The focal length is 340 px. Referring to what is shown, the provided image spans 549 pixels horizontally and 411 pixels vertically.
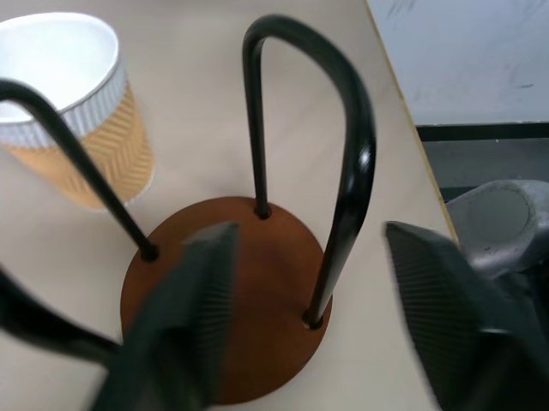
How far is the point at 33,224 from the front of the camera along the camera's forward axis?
204 millimetres

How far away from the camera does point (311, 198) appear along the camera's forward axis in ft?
0.682

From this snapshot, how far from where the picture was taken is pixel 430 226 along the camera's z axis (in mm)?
199

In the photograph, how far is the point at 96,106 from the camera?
145mm

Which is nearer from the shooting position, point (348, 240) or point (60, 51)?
point (348, 240)

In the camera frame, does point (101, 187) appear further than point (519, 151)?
No

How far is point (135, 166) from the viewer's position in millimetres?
191

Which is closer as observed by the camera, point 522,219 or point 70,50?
point 70,50

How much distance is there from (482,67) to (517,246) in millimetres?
595

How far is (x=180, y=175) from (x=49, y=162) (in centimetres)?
7.7

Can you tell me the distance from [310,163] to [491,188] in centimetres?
28.8

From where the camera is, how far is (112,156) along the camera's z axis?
0.168 meters

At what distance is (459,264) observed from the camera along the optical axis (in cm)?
7.3

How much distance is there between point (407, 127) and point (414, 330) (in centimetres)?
18.9

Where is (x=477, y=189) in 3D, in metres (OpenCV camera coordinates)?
(0.249, -0.021, 0.413)

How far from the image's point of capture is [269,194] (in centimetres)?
21.0

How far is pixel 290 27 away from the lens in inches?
3.30

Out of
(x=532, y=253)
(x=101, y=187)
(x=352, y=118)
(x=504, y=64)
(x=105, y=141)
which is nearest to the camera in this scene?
(x=352, y=118)

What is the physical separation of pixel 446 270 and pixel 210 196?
0.523ft

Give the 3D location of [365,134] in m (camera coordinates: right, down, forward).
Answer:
(0.019, -0.015, 0.069)

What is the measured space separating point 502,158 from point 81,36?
105.8 centimetres

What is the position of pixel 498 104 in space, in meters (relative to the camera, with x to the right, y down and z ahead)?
(0.575, -0.265, 0.858)

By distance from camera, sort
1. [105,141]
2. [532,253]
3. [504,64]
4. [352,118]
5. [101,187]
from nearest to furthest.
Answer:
1. [352,118]
2. [101,187]
3. [105,141]
4. [532,253]
5. [504,64]
